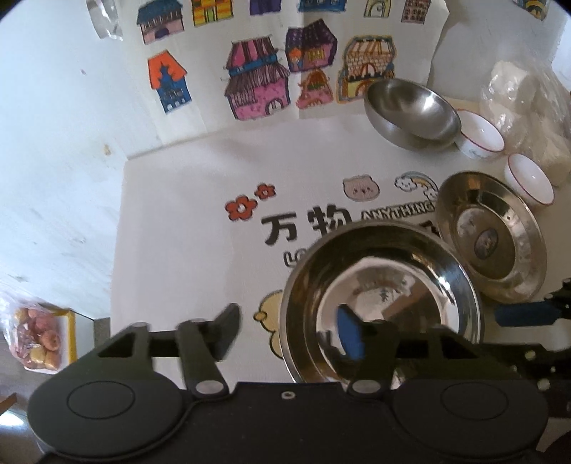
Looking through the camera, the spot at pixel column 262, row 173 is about 29.0 cm away.
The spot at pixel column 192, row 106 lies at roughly 28.4 cm from the camera.
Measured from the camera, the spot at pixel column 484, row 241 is 23.7 cm away.
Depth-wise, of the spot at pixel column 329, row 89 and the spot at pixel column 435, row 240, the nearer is the spot at pixel column 435, row 240.
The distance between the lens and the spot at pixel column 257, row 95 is 29.5 cm.
